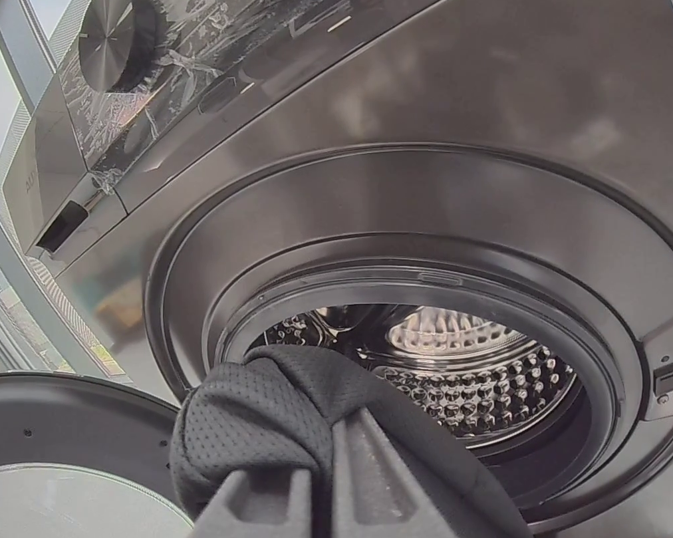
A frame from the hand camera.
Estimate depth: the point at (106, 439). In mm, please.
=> About 269mm from the camera.
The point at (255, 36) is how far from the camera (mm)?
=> The camera is 120mm from the point at (255, 36).
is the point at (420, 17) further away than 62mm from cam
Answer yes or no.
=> Yes
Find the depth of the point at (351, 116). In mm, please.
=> 136mm from the camera.
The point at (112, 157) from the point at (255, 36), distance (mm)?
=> About 123mm.
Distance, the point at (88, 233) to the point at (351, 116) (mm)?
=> 232mm
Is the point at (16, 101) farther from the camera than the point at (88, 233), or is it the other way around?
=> The point at (16, 101) is further away.
